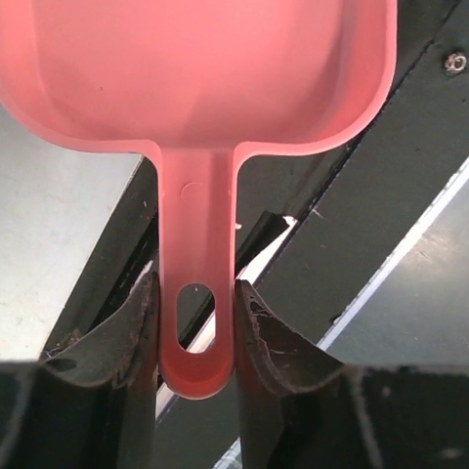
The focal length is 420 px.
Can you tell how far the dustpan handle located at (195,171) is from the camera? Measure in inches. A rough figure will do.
5 in from the camera.

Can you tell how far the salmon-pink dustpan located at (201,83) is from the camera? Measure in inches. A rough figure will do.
6 in from the camera.

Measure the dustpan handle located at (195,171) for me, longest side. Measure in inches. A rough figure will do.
Looks like 3 in.

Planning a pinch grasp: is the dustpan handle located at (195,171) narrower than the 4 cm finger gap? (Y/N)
Y

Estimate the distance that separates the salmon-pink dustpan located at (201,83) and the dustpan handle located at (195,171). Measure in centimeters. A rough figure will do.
Just about 4 cm.

